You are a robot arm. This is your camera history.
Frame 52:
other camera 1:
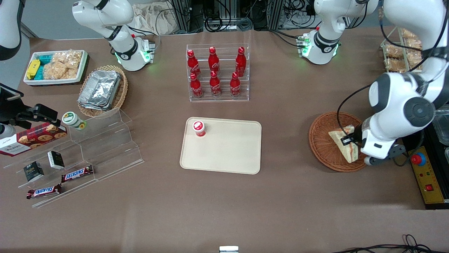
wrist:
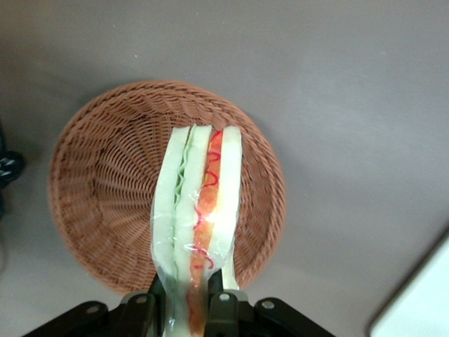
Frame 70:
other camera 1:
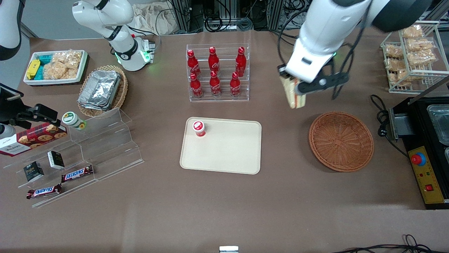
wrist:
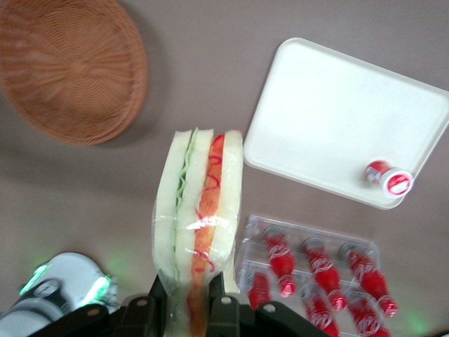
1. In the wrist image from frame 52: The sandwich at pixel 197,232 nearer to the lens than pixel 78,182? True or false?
true
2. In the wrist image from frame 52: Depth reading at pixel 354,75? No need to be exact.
33 cm
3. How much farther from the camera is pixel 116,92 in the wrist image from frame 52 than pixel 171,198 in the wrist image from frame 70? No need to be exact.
15 cm
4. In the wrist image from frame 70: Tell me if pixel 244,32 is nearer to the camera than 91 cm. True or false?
true
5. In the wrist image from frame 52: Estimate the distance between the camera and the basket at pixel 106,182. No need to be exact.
37 cm
